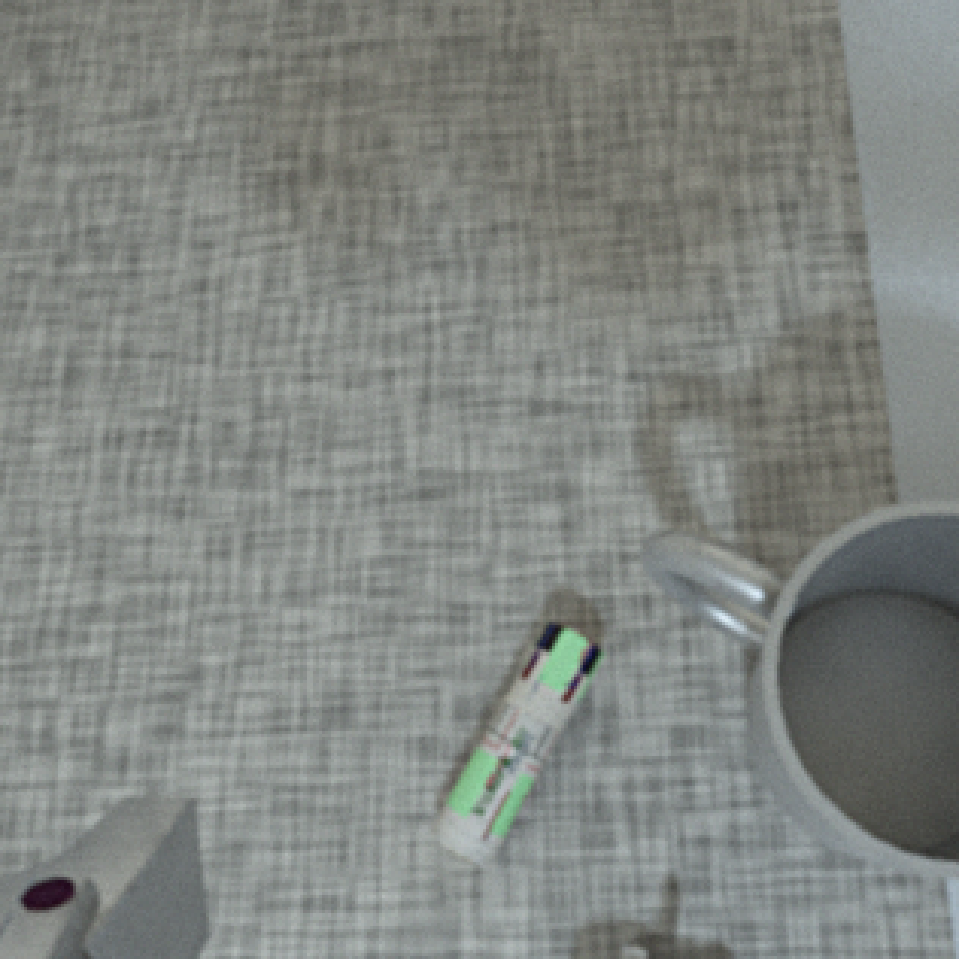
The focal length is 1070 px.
Input: Is the arm lined up on the battery seen at 517,745, give or take 0.03 m? Reply YES or NO.
Output: NO
Input: I need the distance from the fingertips to the mug seen at 927,684. In m, please.
Output: 0.193 m
Input: Sideways adjustment for the surface at 432,587 (m)?
Output: 0.058 m to the left
Input: What is the forward (approach-axis) distance from the jaw tips to the battery seen at 517,745 (m)?
Output: 0.149 m
